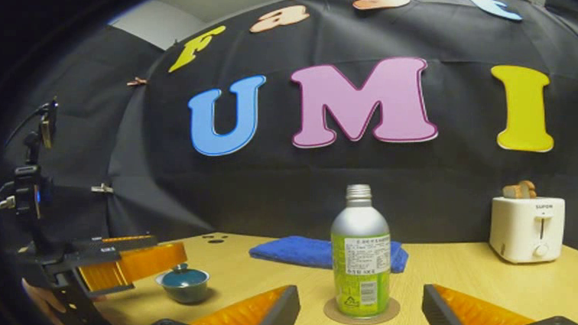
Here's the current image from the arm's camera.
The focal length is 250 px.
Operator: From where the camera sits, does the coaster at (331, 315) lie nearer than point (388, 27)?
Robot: Yes
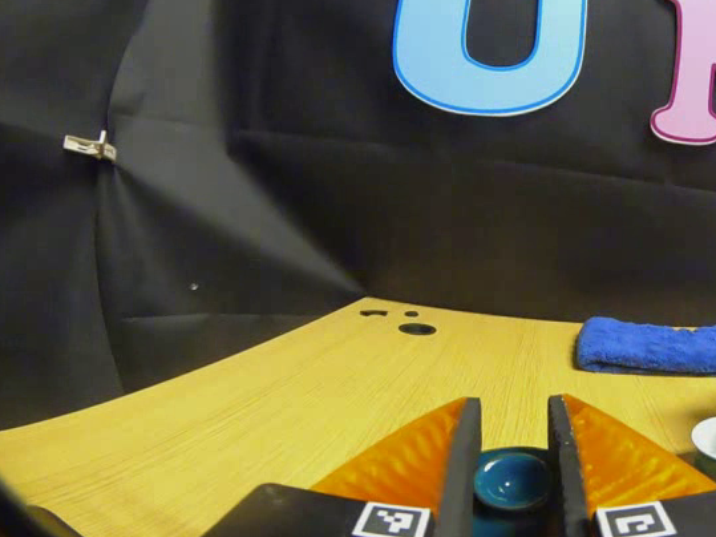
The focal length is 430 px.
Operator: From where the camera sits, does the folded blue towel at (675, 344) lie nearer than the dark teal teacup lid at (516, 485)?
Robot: No
